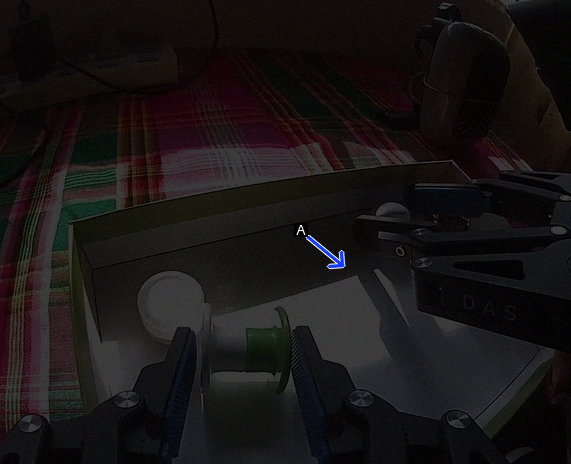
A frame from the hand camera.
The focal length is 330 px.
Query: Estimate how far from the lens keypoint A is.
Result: Roughly 174 mm.
